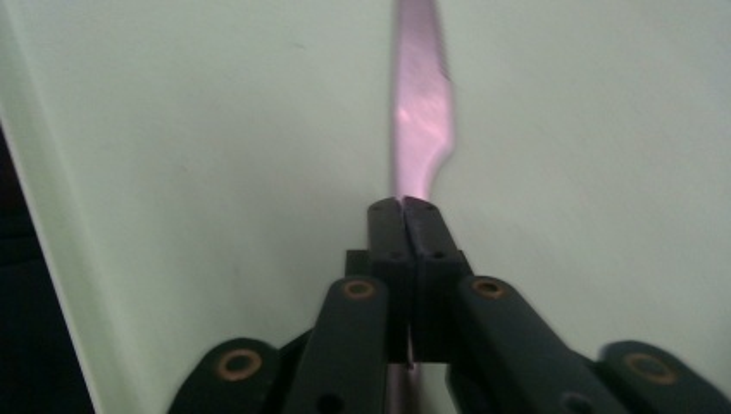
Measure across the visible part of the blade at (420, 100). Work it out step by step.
True size ~ 2.1 cm
Edges: (393, 100), (452, 100)
Size in pixels = 452 - 393 = 59 px
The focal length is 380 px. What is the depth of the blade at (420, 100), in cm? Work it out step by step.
Distance from the camera = focal length * true size / size in pixels = 380 * 2.1 / 59 = 13.5 cm
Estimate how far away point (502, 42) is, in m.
0.135
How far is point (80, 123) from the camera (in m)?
0.165
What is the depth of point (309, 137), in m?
0.144
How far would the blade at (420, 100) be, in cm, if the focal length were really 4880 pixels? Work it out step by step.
Distance from the camera = focal length * true size / size in pixels = 4880 * 2.1 / 59 = 173.7 cm
